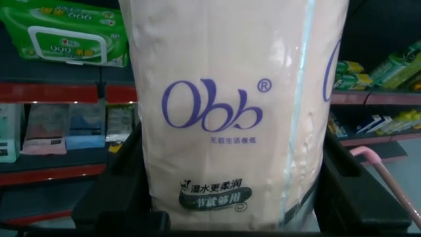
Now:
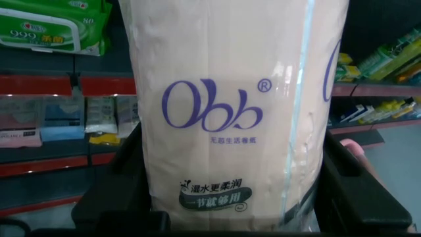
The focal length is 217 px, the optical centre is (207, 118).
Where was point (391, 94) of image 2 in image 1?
[407, 102]
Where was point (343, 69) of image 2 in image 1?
[354, 77]
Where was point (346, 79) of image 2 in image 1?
[358, 88]
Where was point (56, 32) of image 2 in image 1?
[87, 46]
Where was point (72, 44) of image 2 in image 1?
[99, 57]
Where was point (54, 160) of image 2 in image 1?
[77, 168]
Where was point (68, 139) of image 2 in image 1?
[89, 148]
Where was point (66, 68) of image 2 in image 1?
[94, 78]
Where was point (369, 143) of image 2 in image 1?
[390, 156]
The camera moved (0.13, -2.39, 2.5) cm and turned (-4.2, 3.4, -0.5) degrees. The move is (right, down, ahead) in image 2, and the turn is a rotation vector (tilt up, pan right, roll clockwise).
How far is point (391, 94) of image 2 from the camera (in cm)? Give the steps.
Match in image 1: (407, 102)
Lens distortion: too large to triangulate
Depth ≈ 91.5 cm
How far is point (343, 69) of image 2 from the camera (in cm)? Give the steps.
Match in image 1: (354, 77)
Lens distortion: small
With the camera's turn undone = (354, 77) rotated by (4.2, -3.4, 0.5) degrees = (338, 63)
Shift in y = 63 - 69 = -6 px, too small to triangulate
Depth ≈ 71.1 cm
